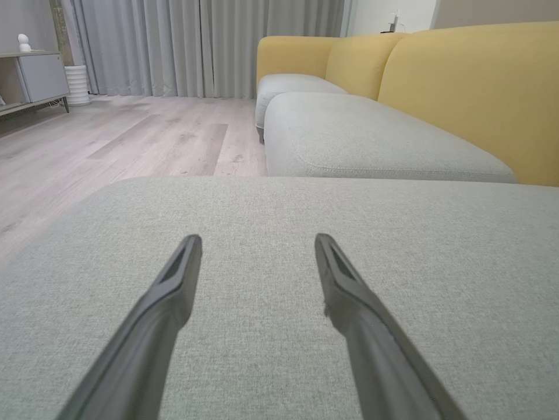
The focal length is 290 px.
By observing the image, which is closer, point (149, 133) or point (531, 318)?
point (531, 318)

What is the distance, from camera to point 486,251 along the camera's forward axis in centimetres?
30.1

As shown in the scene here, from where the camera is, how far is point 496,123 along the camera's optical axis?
0.841 meters

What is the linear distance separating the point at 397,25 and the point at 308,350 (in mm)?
2454

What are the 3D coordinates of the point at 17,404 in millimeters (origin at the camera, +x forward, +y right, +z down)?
(151, -162, 120)

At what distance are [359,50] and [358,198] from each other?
6.105 feet

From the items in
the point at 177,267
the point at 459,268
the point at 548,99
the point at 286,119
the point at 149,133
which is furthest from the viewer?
the point at 149,133

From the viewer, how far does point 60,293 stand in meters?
0.226

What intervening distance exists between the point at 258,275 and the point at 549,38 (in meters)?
0.946

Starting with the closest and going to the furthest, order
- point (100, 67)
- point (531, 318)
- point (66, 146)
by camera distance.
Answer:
point (531, 318), point (66, 146), point (100, 67)

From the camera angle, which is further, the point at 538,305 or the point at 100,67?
the point at 100,67

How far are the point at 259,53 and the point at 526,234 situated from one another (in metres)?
2.989

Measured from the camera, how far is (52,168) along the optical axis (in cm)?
135.3

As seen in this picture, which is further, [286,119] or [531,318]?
[286,119]

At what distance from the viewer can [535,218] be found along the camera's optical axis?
375 mm

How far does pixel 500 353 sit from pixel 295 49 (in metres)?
2.960

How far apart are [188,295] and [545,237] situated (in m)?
0.416

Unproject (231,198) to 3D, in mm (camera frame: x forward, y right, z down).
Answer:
(389, -66, -16)

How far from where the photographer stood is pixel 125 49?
3.165 metres

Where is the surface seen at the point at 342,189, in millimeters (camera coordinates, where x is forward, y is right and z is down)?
(434, 92, -30)

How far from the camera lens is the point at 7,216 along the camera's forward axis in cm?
96.6

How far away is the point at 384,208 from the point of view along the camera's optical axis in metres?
0.373

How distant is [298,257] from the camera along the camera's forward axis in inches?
10.91
